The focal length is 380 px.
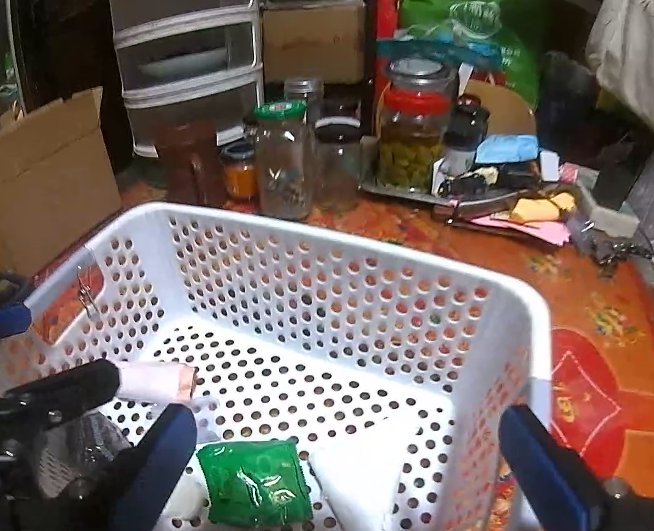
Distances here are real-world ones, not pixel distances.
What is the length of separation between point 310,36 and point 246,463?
34.05 inches

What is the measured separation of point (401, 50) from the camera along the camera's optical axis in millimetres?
817

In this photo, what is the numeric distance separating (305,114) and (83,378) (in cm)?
37.2

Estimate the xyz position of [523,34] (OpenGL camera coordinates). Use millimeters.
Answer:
(469, 588, -705)

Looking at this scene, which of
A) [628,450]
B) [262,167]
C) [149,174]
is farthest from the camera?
[149,174]

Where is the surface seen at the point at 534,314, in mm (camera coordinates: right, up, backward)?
(109, -24, -175)

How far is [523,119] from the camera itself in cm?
74.0

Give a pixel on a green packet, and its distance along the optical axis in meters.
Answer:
(255, 485), 0.199 meters

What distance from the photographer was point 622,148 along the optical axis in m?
0.600

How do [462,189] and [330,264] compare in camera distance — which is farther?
[462,189]

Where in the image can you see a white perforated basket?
[328, 260]

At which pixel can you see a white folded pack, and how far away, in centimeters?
(362, 485), 19.5 centimeters

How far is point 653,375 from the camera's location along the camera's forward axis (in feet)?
0.871

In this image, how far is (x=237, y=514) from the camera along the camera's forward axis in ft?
0.616

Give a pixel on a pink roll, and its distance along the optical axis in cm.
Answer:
(157, 383), 25.4 cm

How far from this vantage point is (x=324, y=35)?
29.82 inches

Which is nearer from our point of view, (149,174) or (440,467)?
(440,467)

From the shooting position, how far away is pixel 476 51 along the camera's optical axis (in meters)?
0.737

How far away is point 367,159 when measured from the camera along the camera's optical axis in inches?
22.45

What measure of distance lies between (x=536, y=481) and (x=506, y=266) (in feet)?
1.185

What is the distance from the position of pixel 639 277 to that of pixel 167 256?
56.7cm
